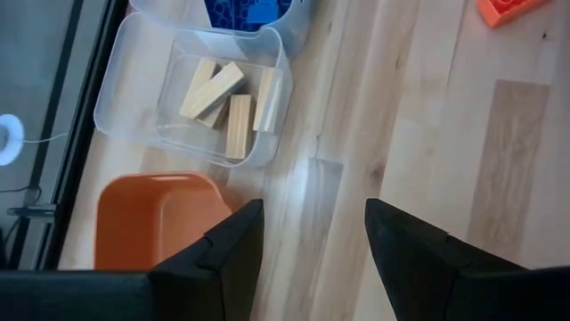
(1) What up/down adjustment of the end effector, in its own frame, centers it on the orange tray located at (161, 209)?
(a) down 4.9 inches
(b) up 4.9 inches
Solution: a
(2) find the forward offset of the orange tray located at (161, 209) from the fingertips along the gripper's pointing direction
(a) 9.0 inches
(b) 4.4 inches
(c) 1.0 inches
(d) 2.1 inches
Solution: a
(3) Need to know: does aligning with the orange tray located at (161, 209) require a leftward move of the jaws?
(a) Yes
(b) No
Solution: a
